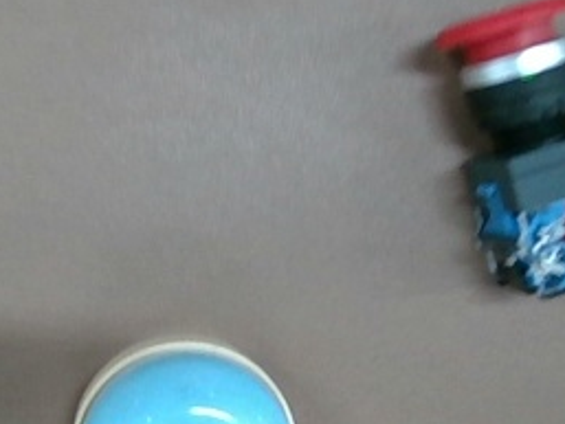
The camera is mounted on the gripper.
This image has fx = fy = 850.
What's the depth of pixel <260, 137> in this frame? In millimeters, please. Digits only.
247
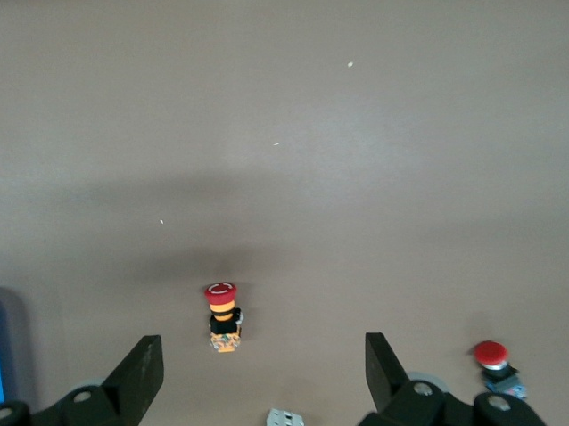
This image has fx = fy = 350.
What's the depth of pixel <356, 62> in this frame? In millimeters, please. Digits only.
404
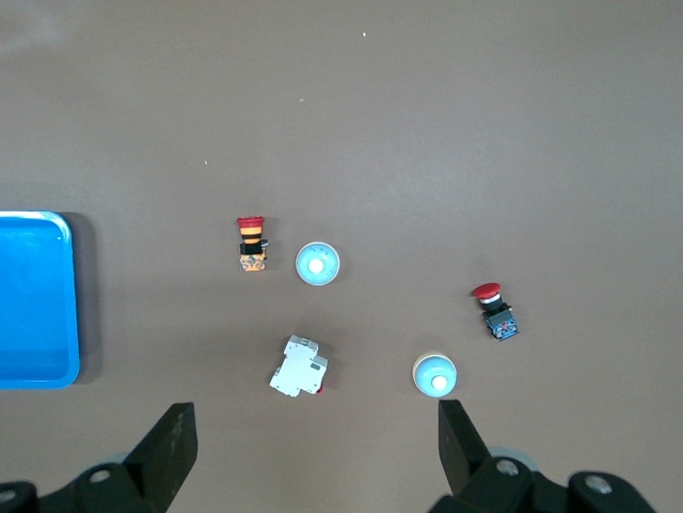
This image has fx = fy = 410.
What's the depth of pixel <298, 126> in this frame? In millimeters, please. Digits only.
597
